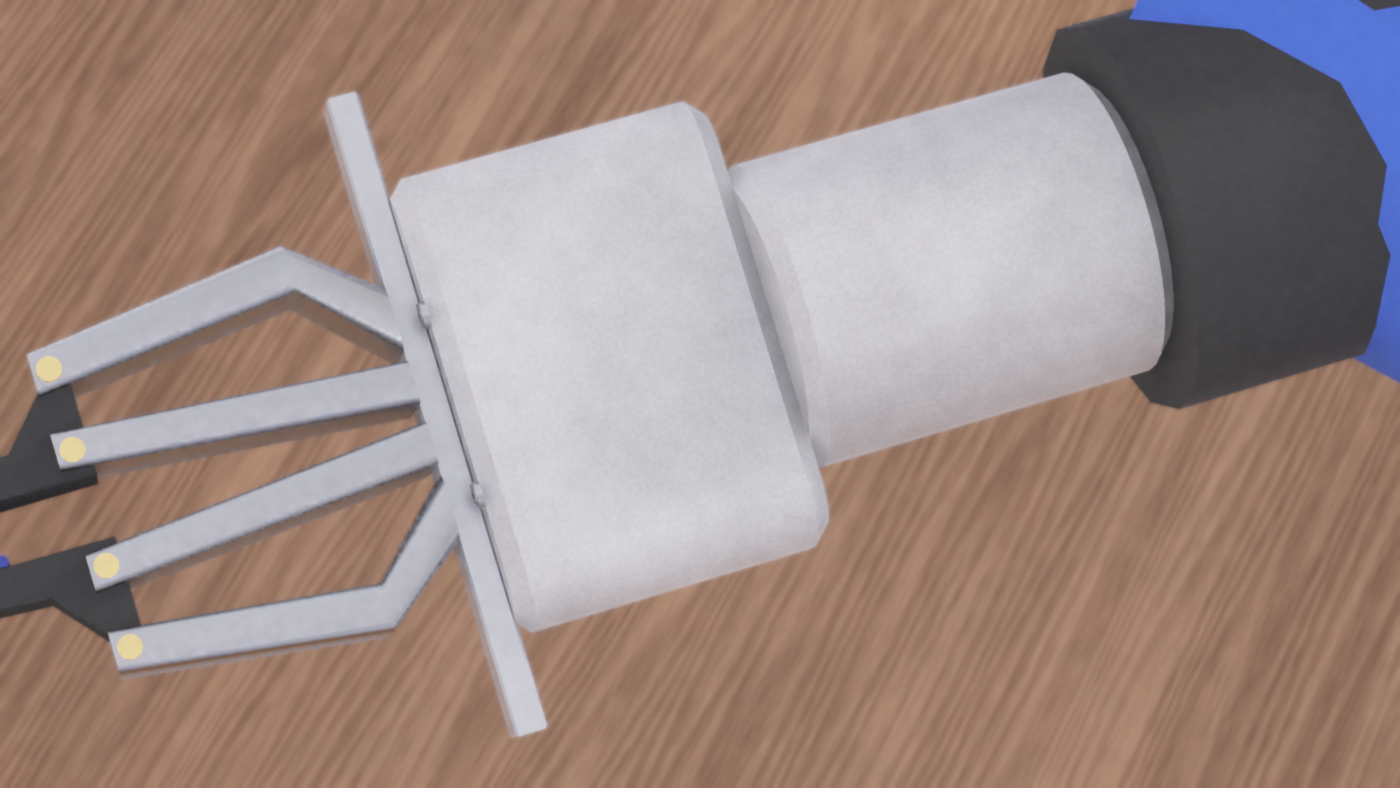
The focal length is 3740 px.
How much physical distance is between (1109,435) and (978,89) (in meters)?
0.197

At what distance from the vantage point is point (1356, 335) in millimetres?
701

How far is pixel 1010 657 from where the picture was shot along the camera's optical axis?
1575 millimetres

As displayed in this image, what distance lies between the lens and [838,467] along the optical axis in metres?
1.628

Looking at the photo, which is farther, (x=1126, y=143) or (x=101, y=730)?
(x=101, y=730)

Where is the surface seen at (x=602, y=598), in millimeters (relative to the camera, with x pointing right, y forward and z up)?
(-18, 678, -37)

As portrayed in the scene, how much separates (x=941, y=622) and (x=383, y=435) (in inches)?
10.24

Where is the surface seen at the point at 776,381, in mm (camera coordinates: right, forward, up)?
(14, 683, 2)

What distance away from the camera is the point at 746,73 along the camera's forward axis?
174.6 centimetres

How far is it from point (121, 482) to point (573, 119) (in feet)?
0.900

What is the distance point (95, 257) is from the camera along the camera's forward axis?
1.699 meters

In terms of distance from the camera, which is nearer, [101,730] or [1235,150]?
[1235,150]

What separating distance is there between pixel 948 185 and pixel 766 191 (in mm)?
33

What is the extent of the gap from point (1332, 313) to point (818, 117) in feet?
3.436

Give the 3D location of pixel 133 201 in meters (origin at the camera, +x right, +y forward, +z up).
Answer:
(-0.259, 1.715, 0.088)

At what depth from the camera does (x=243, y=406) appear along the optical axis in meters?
0.669

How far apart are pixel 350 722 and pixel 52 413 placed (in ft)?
2.982

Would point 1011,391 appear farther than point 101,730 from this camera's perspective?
No

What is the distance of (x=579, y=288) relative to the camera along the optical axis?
26.76 inches

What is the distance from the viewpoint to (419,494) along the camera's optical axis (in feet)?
5.334

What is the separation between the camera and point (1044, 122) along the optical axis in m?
0.688
